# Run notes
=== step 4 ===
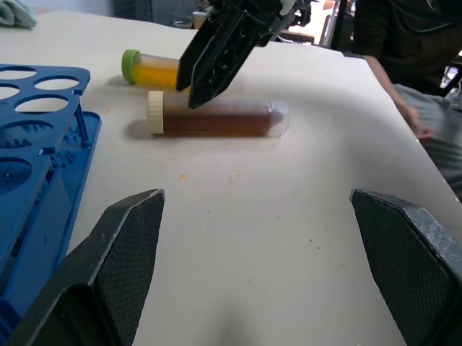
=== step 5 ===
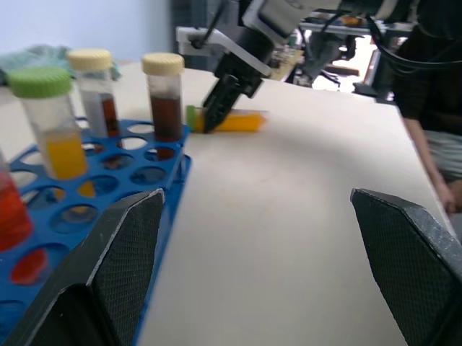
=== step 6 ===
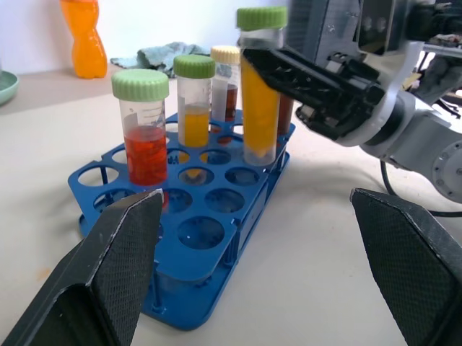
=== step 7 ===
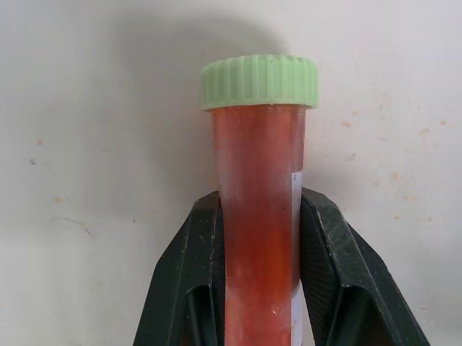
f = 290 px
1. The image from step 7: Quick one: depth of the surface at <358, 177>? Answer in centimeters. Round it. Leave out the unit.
10
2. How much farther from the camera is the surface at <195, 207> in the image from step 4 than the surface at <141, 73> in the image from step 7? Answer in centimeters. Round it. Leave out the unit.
8
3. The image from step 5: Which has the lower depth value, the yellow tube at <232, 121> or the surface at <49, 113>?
surface at <49, 113>
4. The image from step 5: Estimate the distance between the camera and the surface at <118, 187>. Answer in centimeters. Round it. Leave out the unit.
20
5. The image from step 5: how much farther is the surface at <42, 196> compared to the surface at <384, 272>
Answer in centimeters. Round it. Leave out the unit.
12
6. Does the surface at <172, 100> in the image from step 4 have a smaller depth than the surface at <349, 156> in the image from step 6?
yes
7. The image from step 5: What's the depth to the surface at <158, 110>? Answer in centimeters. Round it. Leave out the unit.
25
